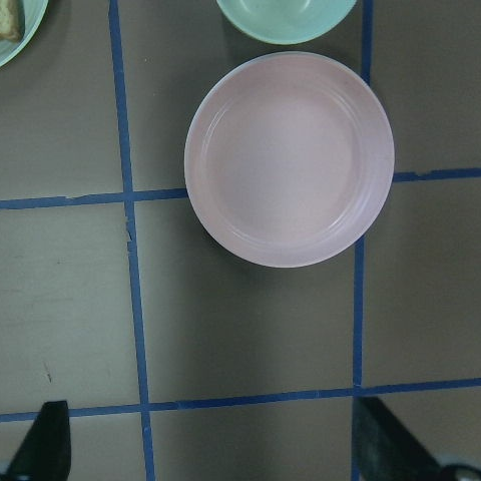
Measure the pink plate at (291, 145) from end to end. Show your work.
Actual size: about 20.4 cm
Edges: (289, 52), (289, 266)
Size in pixels = 266 - 52 = 214 px
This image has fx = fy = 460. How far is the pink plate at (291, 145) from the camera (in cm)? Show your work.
Distance from the camera = focal length * actual size / size in pixels = 460 * 20.4 / 214 = 43.9 cm
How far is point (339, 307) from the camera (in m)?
0.508
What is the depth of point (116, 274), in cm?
49.5
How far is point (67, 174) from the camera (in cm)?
47.2
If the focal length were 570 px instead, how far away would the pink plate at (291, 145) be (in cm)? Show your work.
Distance from the camera = focal length * actual size / size in pixels = 570 * 20.4 / 214 = 54.3 cm
